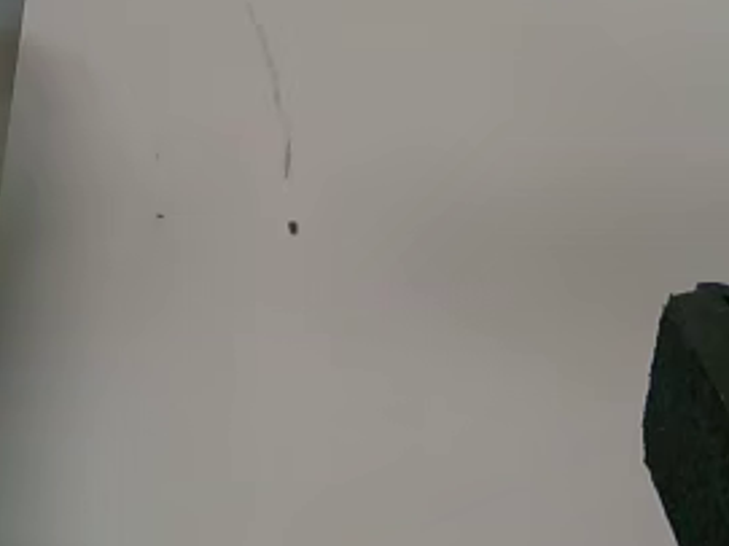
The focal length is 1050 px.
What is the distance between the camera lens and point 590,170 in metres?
0.474

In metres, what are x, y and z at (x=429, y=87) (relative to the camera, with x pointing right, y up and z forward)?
(0.030, 0.087, 0.487)

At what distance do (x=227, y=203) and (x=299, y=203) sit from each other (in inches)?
1.23

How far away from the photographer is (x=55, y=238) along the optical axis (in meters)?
0.437

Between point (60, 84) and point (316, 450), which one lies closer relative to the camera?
point (316, 450)

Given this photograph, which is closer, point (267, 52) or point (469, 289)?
point (469, 289)

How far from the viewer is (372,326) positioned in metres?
0.432

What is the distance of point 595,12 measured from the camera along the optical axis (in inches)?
20.31

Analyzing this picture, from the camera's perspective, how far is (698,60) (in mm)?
508

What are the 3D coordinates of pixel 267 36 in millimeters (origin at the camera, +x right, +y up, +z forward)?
(-46, 112, 492)

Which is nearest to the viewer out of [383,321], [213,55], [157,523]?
[157,523]

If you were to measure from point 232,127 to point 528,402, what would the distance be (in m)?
0.176

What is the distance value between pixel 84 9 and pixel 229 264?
15.3cm

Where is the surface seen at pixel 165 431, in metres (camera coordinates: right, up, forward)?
(-0.077, -0.061, 0.405)

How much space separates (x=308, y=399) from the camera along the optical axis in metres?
0.416

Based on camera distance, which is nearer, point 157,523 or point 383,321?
point 157,523

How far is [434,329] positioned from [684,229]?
4.86 inches

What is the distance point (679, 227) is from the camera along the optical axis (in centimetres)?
46.5

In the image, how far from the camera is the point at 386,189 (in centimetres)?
46.1

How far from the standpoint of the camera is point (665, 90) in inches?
19.59

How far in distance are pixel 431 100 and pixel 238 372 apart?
0.520ft

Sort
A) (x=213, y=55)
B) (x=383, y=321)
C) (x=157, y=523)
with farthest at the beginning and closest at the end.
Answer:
(x=213, y=55)
(x=383, y=321)
(x=157, y=523)

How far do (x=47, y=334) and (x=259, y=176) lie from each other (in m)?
0.113
